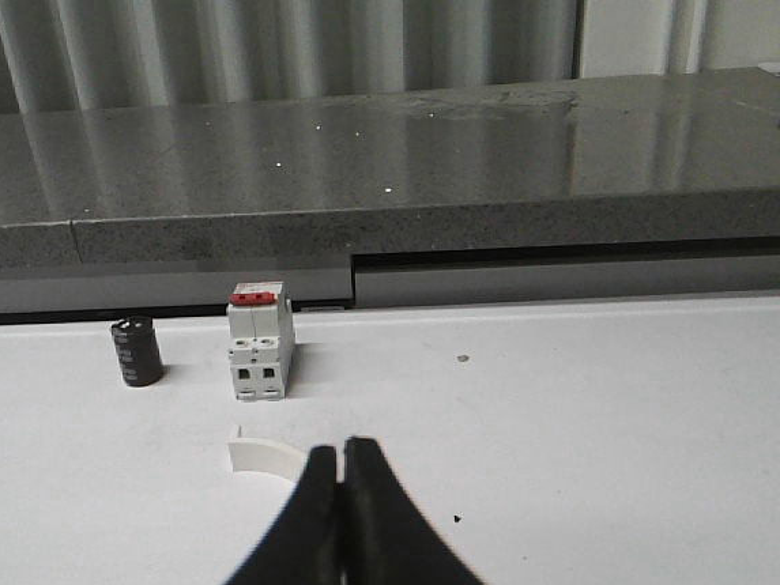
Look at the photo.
the small dark cylinder camera range = 480mm
the small dark cylinder end-to-end length = 52mm
